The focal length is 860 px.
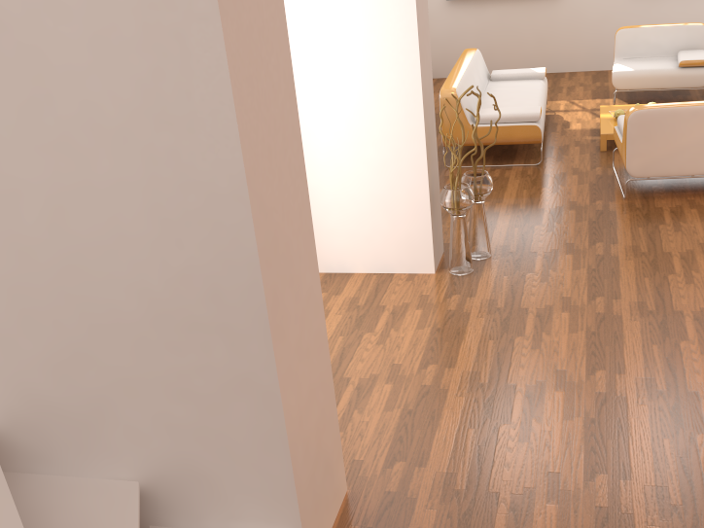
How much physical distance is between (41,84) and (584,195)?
4598 mm

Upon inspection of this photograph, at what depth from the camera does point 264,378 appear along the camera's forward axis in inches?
105

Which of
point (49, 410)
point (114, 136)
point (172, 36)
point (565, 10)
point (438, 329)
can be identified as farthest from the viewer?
point (565, 10)

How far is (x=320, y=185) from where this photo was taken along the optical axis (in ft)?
17.1

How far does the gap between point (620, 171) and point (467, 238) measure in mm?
2180

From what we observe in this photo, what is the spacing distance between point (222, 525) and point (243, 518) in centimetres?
9

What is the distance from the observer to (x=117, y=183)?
8.23 ft

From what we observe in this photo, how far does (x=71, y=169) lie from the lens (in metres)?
2.53

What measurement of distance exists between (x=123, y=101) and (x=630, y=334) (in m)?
2.89

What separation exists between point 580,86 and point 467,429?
22.3 feet

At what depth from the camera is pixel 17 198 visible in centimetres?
262

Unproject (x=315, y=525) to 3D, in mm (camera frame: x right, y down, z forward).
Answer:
(-127, 916, 3007)

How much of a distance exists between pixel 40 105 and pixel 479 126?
4.98 metres

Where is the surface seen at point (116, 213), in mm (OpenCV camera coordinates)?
(-690, -148, 2550)

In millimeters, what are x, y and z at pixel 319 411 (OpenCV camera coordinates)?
(-115, 523, 3045)

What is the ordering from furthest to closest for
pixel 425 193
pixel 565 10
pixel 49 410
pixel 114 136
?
pixel 565 10 → pixel 425 193 → pixel 49 410 → pixel 114 136

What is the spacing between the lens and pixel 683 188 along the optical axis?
6.20 m

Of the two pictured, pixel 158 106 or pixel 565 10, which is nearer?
pixel 158 106

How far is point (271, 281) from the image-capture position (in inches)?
102

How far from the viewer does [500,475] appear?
11.1ft

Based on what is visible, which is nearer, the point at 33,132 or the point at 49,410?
the point at 33,132

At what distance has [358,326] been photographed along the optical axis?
4707mm

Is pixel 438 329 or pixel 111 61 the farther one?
pixel 438 329
